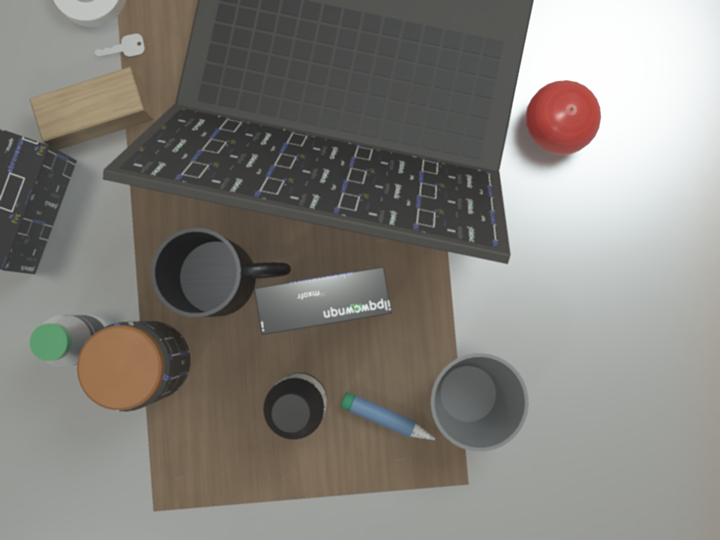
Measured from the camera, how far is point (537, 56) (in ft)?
2.755

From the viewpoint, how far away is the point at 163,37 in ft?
2.753

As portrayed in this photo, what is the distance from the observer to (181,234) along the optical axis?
72.2 centimetres

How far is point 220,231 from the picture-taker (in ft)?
2.725

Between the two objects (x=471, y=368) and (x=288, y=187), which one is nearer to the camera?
(x=288, y=187)

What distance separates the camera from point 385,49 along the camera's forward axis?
82.6 centimetres

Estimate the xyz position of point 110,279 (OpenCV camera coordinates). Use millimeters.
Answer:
(-229, 9, 829)

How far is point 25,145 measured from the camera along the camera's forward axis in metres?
0.759

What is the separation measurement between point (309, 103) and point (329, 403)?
27.4 centimetres

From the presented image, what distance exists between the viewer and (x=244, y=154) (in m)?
0.739

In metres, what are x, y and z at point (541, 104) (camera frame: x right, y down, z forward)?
(0.158, -0.144, 0.784)

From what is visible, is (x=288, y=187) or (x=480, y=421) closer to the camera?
(x=288, y=187)

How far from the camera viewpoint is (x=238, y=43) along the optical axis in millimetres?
826

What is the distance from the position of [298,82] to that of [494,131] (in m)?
0.185

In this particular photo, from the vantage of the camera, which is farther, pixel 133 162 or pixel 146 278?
pixel 146 278

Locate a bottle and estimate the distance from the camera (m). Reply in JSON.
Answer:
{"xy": [64, 338], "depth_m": 0.719}

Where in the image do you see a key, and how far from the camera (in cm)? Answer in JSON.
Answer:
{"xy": [125, 46], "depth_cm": 83.6}

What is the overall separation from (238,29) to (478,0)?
223mm

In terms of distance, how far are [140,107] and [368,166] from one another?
20.9cm
